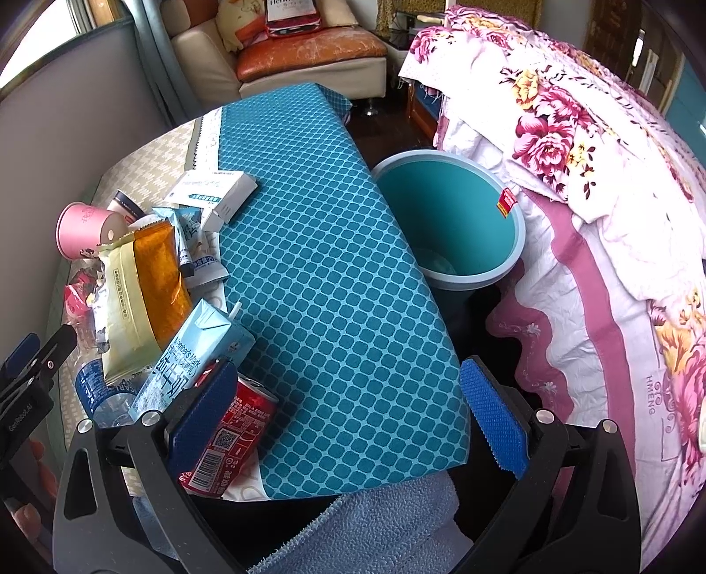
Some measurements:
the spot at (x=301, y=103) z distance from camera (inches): 15.4
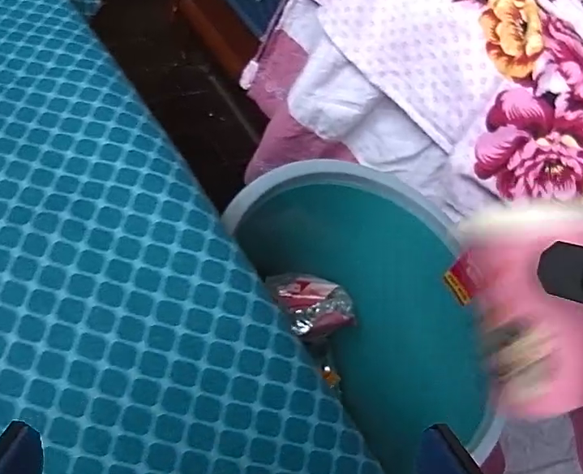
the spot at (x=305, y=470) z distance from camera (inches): 7.2
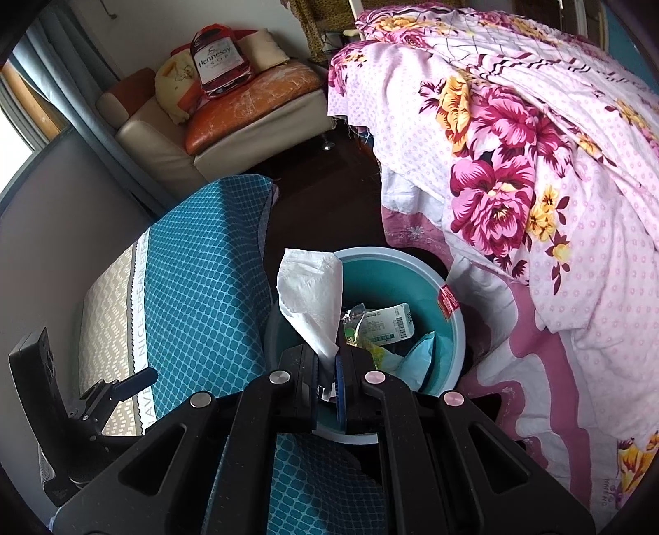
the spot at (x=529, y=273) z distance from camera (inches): 7.7
